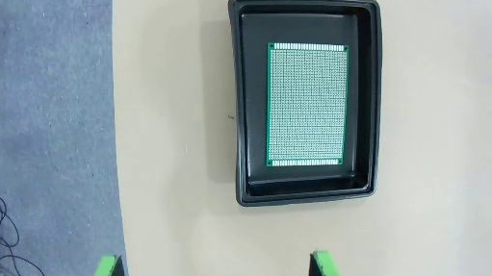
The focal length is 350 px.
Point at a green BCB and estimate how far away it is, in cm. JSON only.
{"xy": [307, 105], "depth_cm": 32.4}
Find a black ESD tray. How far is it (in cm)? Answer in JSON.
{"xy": [242, 102], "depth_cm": 29.1}
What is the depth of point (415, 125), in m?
0.333
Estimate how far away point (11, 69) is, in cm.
115.6
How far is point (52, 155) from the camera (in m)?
1.256
